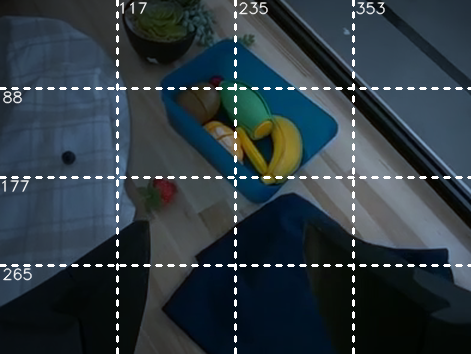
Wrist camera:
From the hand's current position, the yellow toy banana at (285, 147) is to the right.
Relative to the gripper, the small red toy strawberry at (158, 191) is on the left.
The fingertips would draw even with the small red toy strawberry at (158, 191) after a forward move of thirty centimetres.
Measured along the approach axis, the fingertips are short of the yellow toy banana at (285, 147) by thirty-five centimetres.
